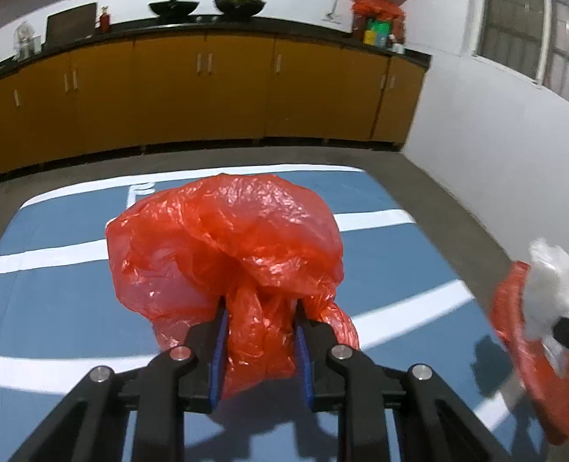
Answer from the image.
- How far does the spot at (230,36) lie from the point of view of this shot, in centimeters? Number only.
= 113.9
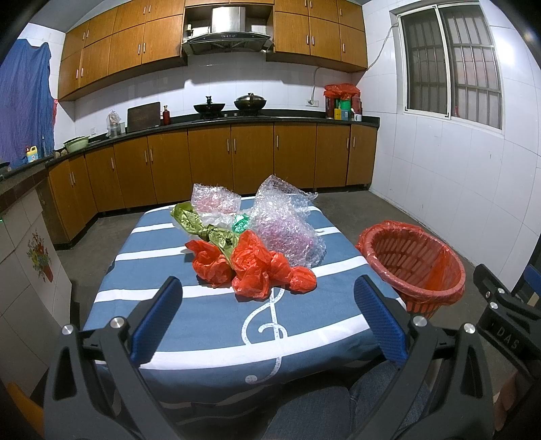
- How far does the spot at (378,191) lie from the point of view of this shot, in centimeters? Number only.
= 212.0
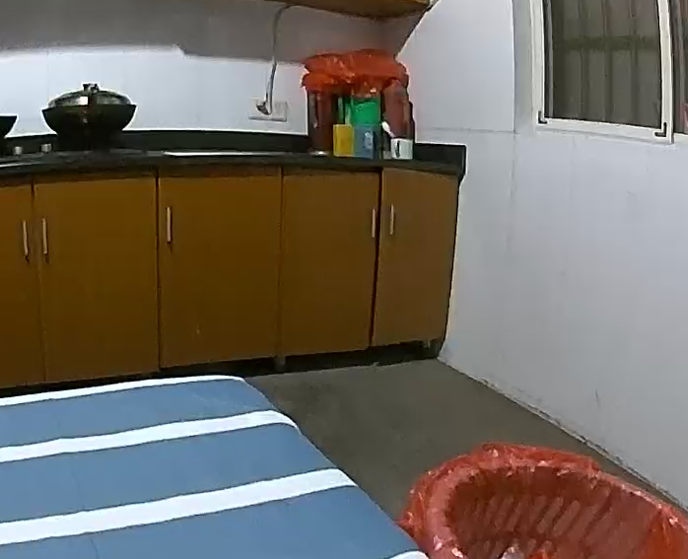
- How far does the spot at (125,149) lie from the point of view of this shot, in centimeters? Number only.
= 205.4
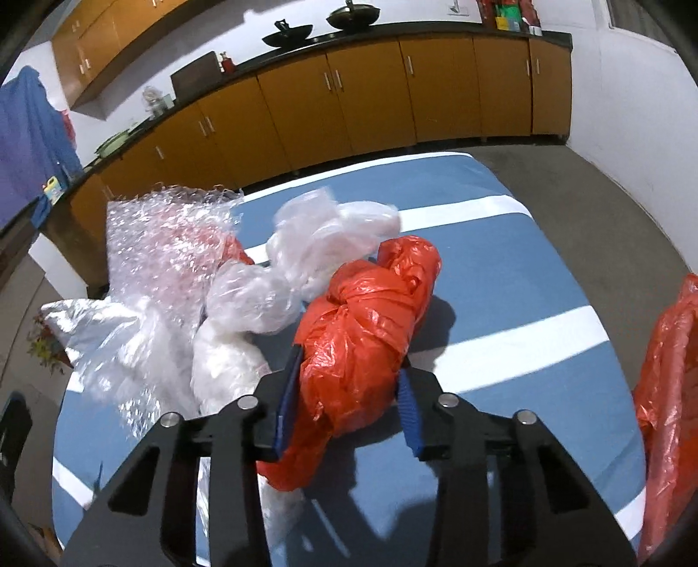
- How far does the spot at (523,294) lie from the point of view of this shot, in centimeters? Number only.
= 14.6
